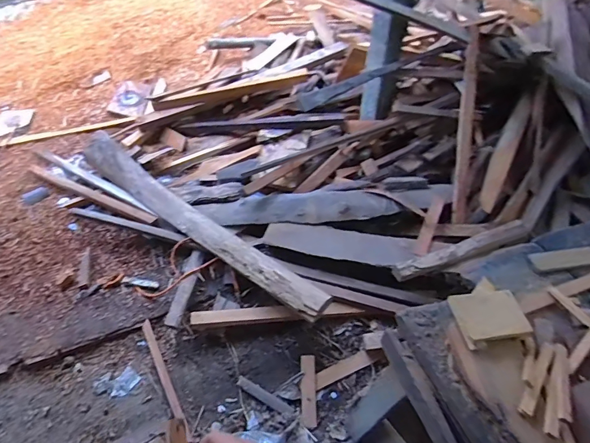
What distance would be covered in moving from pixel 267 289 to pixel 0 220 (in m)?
1.292

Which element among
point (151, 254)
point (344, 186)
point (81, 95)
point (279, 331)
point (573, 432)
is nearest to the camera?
point (573, 432)

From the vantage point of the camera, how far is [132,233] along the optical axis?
1.699 m

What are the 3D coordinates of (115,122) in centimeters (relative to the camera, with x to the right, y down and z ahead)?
(-92.6, -50.7, 202.6)

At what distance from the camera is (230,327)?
4.904 feet

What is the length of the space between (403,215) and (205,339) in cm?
90.9

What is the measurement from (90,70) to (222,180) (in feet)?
3.947

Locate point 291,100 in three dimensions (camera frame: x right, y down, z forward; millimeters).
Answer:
(-21, -626, 2097)

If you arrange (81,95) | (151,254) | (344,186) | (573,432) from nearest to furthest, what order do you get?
(573,432), (151,254), (344,186), (81,95)

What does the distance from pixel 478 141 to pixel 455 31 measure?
18.51 inches

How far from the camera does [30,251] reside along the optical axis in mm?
1668

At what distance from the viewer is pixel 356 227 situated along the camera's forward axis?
1687mm

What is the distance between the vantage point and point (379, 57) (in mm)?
1837

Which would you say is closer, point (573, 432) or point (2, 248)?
point (573, 432)

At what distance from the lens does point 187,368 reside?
4.637 ft

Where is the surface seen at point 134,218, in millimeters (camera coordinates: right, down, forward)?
(-700, -13, 1720)

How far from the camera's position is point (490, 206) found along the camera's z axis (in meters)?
1.653

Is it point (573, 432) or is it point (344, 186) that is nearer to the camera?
point (573, 432)

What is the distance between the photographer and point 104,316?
1.500m

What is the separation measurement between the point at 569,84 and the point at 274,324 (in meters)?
1.470

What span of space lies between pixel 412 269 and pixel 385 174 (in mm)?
524

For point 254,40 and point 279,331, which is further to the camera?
point 254,40

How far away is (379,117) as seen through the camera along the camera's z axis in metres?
2.057
